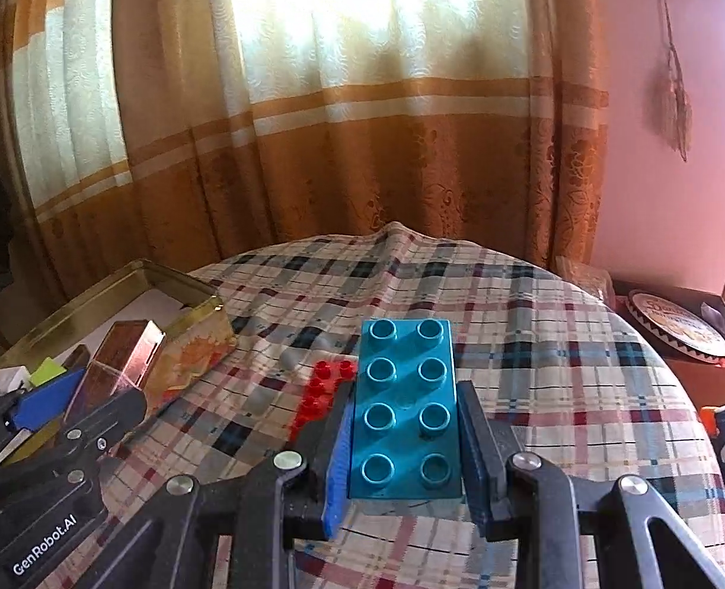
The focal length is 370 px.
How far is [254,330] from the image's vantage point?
12.22 inches

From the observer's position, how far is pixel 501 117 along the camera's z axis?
51.6 cm

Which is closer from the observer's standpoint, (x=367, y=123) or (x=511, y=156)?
(x=511, y=156)

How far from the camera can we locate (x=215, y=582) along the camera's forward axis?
0.415 ft

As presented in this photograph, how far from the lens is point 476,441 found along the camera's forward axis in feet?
0.265

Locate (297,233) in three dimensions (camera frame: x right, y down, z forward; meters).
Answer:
(-0.133, -0.123, 0.731)

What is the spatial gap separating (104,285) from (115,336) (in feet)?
0.776

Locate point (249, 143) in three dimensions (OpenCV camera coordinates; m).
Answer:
(-0.228, -0.294, 0.648)

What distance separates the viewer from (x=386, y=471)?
0.295 ft

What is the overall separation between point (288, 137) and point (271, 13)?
0.256 meters

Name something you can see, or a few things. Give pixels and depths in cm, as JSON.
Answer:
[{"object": "tassel", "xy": [677, 107], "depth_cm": 43.3}, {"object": "teal brick", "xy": [404, 405], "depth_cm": 10.2}]

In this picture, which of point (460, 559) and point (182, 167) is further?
point (182, 167)

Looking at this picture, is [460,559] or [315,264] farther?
[315,264]

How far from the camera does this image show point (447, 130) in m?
0.563

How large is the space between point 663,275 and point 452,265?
68.6 centimetres

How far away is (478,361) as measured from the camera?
232 millimetres

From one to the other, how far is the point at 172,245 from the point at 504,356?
0.751 m

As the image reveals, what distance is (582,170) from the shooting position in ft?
1.512
